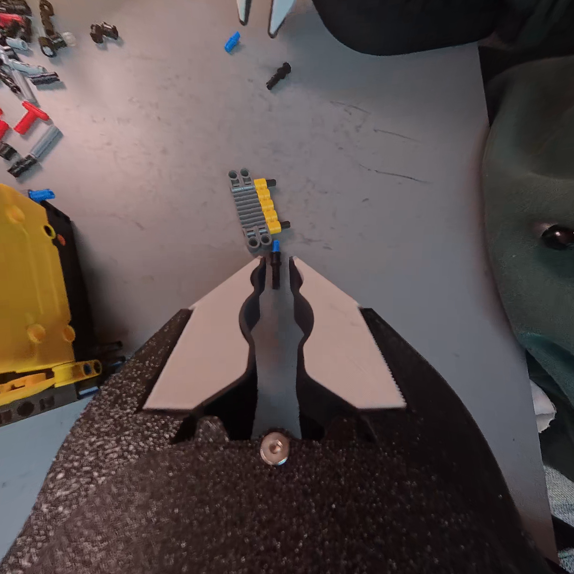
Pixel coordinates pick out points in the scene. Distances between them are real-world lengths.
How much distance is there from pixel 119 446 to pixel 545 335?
0.214 metres

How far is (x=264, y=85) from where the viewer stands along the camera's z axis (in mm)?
196

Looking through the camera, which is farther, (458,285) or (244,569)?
(458,285)

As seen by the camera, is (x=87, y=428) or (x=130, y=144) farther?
(x=130, y=144)

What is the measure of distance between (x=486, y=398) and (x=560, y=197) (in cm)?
13.1

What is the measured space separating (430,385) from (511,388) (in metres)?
0.159

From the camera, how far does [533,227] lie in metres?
0.167

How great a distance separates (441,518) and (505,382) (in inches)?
7.08

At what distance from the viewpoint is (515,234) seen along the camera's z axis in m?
0.175

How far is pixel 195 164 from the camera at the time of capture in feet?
0.568

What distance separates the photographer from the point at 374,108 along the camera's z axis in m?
0.208

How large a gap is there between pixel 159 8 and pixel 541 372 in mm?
391

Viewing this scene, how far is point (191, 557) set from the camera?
0.039 metres

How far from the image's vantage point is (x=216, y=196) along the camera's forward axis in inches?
6.73

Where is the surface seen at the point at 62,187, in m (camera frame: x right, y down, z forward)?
(-0.140, -0.062, 0.155)

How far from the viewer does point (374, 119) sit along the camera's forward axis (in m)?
0.206

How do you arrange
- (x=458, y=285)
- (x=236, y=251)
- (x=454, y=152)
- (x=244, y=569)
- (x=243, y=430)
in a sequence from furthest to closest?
(x=454, y=152)
(x=458, y=285)
(x=236, y=251)
(x=243, y=430)
(x=244, y=569)

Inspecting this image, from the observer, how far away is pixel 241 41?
20.1cm

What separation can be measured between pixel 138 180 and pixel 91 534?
178mm

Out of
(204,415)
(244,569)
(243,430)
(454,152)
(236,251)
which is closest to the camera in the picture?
(244,569)

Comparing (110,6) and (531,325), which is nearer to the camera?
(531,325)

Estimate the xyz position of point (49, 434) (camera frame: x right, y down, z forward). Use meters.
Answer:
(-0.122, 0.075, 0.128)

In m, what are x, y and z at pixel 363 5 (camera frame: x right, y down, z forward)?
(0.060, -0.224, 0.203)
